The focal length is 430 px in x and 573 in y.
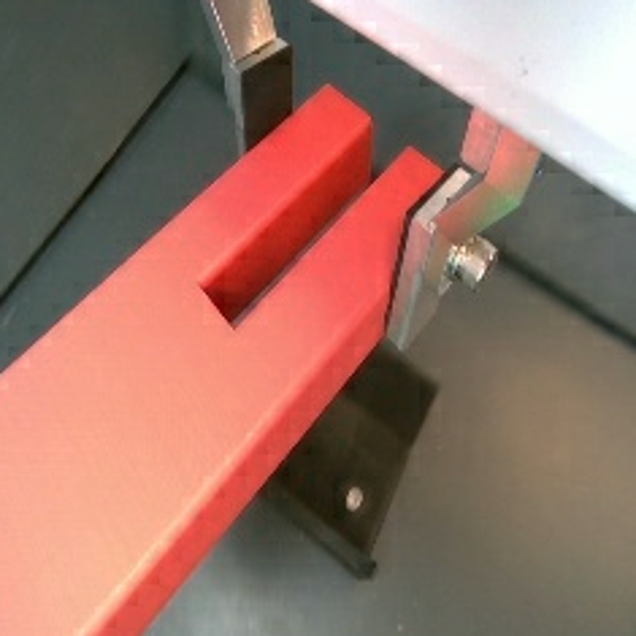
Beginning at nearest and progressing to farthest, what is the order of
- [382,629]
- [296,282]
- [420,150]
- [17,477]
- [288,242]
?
[17,477], [296,282], [288,242], [382,629], [420,150]

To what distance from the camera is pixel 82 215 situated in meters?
0.37

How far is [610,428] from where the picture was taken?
315 millimetres

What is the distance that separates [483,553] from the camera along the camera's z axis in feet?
0.94

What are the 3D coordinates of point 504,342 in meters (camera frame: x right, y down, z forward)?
(0.146, 0.014, 0.337)

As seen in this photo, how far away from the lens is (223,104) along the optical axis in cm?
41.5

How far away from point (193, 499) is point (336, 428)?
214mm

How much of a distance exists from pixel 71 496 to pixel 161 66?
0.39 metres

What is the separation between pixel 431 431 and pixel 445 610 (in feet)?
0.29

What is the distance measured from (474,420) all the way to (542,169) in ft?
0.51

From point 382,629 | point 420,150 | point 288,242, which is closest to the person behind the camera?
point 288,242

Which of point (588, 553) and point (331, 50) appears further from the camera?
point (331, 50)

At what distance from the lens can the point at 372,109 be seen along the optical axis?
370 millimetres

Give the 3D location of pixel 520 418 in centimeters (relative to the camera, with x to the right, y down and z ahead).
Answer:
(15.0, 5.6, 31.7)

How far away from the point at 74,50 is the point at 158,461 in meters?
0.37

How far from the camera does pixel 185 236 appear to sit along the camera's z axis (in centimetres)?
13.2

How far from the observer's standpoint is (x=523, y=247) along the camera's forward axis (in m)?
0.35

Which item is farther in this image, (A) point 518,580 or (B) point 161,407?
(A) point 518,580

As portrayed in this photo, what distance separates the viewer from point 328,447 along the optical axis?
0.30 metres

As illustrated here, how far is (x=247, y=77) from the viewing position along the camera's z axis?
0.461ft

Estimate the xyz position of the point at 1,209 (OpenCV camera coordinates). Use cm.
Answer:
(-25.6, -6.6, 33.1)

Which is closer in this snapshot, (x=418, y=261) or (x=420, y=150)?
(x=418, y=261)

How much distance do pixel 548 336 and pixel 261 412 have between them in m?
0.30
